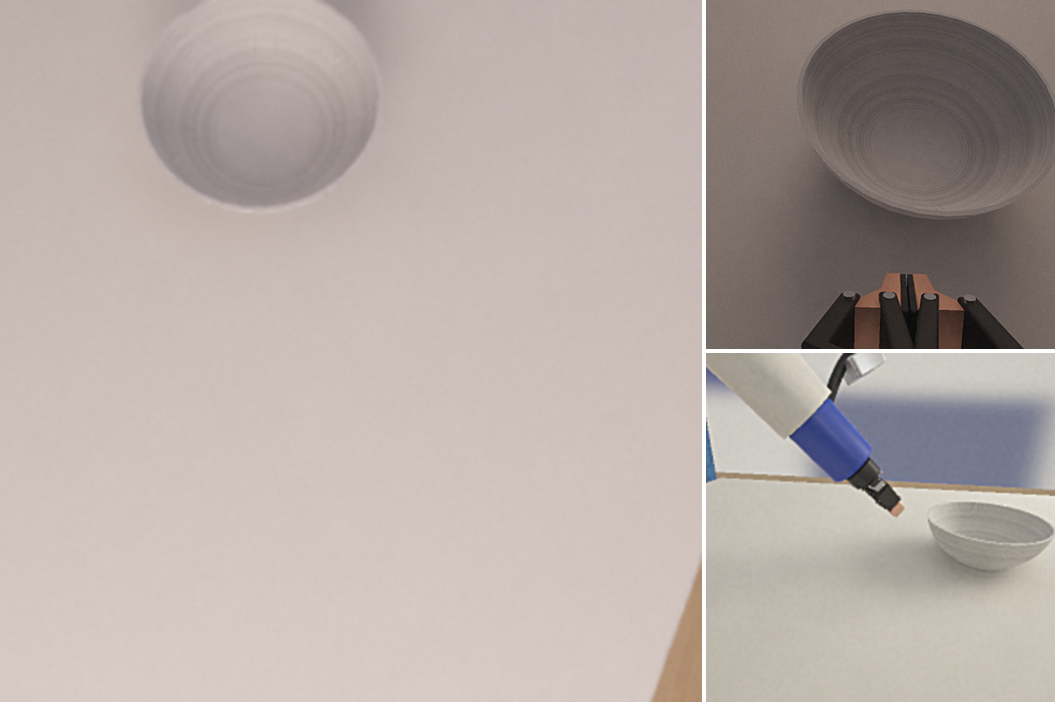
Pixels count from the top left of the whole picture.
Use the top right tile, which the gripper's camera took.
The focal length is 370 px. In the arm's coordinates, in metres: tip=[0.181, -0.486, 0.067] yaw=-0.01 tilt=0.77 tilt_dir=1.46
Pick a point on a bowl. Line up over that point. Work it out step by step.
Bowl: pixel (928, 114)
Where the gripper would land if lowered straight down: (885, 320)
Offset right in the image: about 0.031 m
Offset up in the image: about 0.167 m
Image right, in the arm's axes = (cos(yaw), sin(yaw)) = (cos(-0.01), sin(-0.01)) = (1.000, -0.010)
Image up, in the arm's axes = (-sin(yaw), cos(yaw)) = (0.010, 1.000)
Move = offset right * image right + offset up * image up = 0.031 * (1.000, -0.010) + 0.167 * (0.010, 1.000) = (0.033, 0.167) m
Goal = tip + move = (0.181, -0.486) + (0.033, 0.167) = (0.214, -0.319) m
Distance to move = sqrt(0.033^2 + 0.167^2) = 0.170 m
Lined up already (within 0.02 m)? 0.170 >= 0.02, so no
